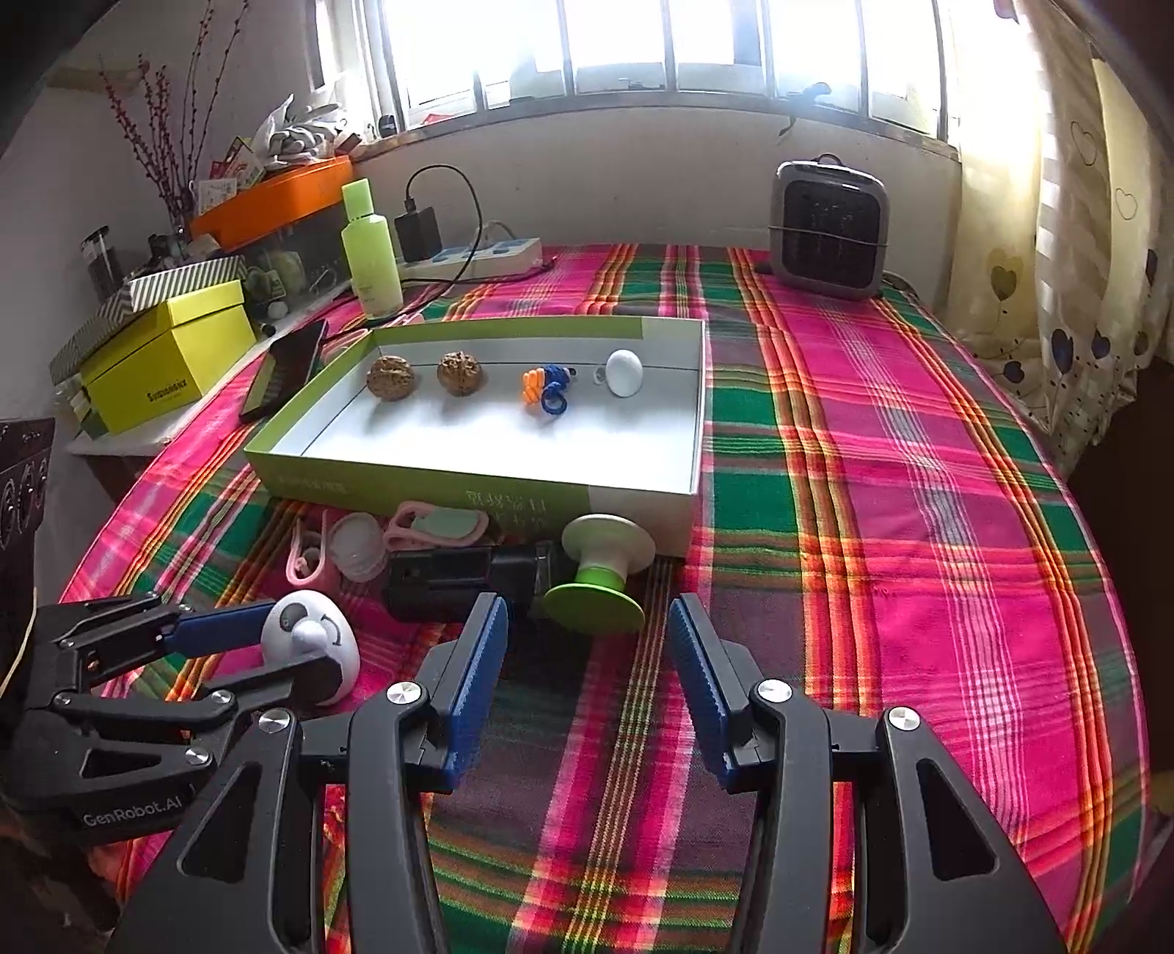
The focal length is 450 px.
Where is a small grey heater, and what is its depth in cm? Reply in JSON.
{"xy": [829, 213], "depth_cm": 30.7}
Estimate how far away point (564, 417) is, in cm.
24.4
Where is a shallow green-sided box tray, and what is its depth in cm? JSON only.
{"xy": [332, 435], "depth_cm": 26.1}
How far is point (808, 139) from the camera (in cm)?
40.8
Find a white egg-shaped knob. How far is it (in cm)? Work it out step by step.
Pixel: (625, 372)
Edge pixels: (624, 349), (624, 397)
Span in pixels = 397 - 349 = 48 px
True span ≈ 2.7 cm
Distance = focal length · true span / span in pixels = 450 · 2.7 / 48 = 25.3 cm
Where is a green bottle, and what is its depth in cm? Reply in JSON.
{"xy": [365, 240], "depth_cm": 36.1}
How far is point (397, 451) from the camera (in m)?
0.240
